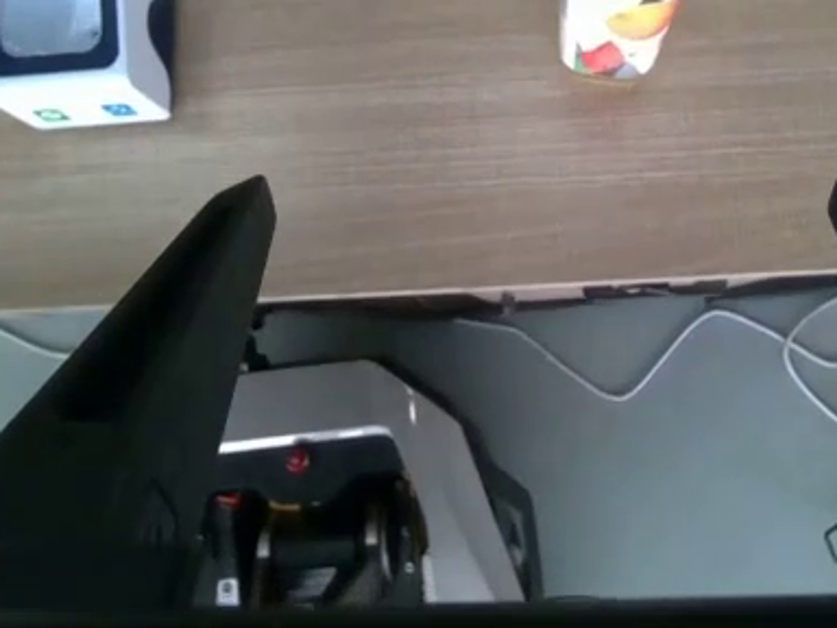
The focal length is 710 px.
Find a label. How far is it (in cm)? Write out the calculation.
Pixel: (613, 25)
Edge pixels: (561, 21), (663, 34)
Size in pixels = sqrt((663 - 561)^2 + (34 - 21)^2) = 103 px
True size: about 5.2 cm
Depth = focal length * true size / size in pixels = 710 * 5.2 / 103 = 35.8 cm
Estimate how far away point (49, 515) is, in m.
0.07
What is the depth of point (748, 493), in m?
1.09
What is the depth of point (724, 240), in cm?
40.4
